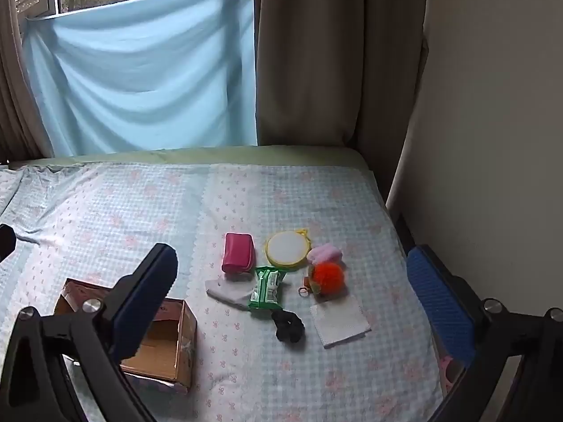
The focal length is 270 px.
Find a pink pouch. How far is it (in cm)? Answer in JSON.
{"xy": [238, 259], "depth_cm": 60.1}
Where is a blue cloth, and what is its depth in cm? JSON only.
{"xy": [159, 71], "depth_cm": 102.6}
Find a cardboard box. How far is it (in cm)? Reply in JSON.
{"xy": [161, 360], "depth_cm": 41.9}
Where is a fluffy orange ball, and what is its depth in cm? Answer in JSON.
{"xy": [327, 276], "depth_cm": 54.3}
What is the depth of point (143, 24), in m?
0.893
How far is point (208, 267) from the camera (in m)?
0.624
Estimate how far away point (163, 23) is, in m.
0.903
